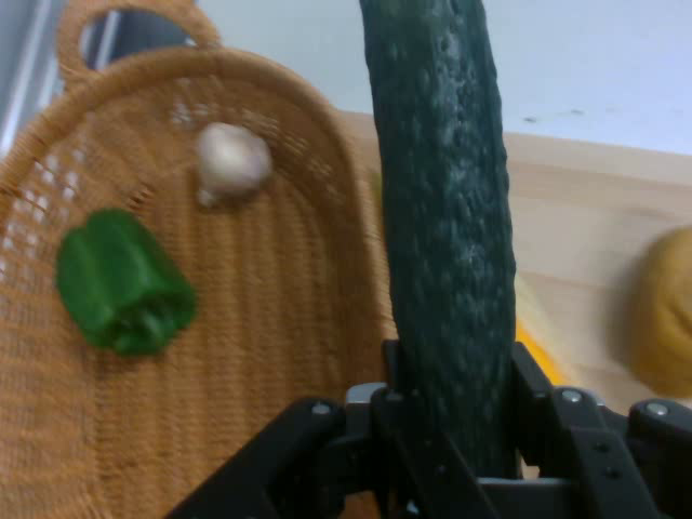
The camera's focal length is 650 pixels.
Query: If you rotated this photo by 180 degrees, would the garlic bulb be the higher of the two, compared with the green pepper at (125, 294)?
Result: no
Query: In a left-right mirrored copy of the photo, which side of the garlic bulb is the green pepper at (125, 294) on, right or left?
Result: right
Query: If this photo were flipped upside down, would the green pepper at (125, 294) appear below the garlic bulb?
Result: no
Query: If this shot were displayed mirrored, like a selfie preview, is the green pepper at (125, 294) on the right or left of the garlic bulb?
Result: right
